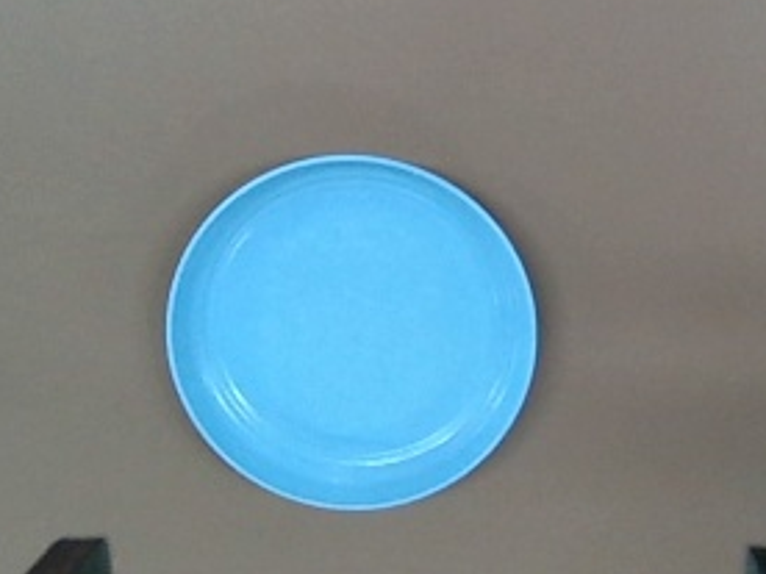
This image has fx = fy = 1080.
Is the breadth of the blue plate smaller than 9 centimetres?
Answer:
nope
